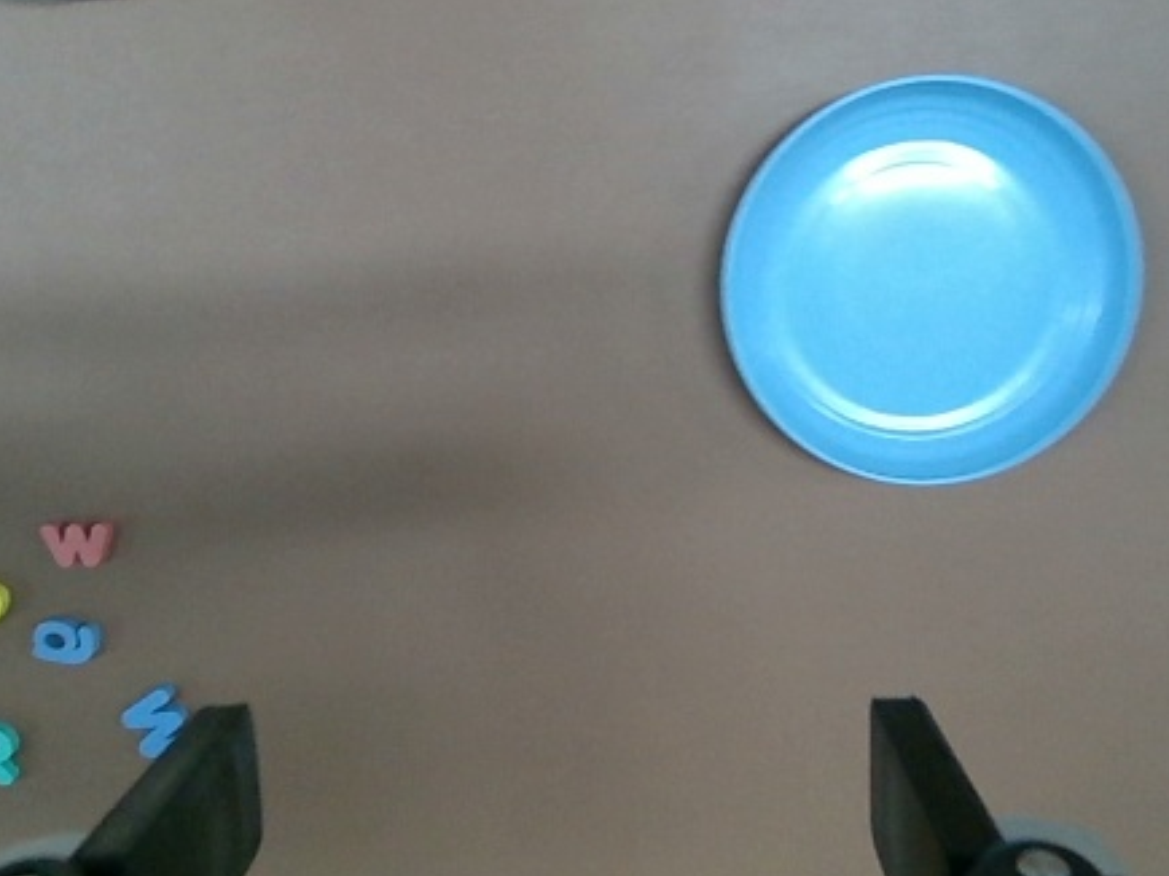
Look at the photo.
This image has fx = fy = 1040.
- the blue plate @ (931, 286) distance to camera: 20.2 inches
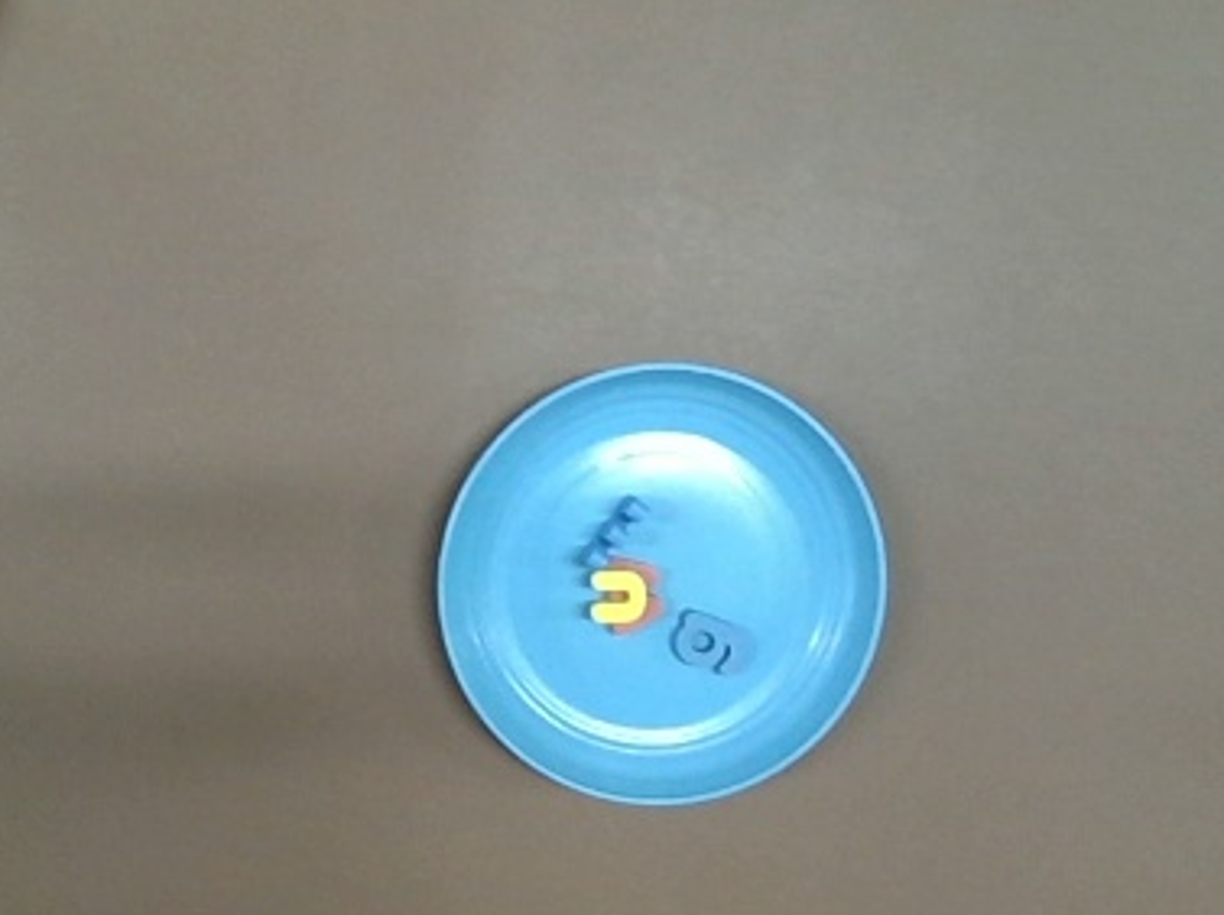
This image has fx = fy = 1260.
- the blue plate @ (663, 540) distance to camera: 22.4 inches
